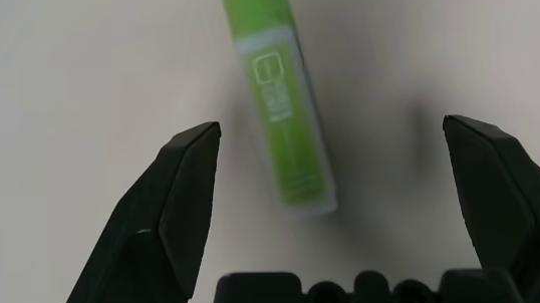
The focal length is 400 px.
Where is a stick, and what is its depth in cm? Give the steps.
Location: (274, 82)
Edge pixels: (252, 91), (307, 76)
Size in pixels = √((307 − 252)² + (91 − 76)²) = 57 px
Real size ≈ 2.3 cm
Depth = focal length × real size ÷ size in pixels = 400 × 2.3 ÷ 57 = 16.1 cm
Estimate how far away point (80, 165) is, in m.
0.18
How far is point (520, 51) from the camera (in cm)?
14.3
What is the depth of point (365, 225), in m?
0.15
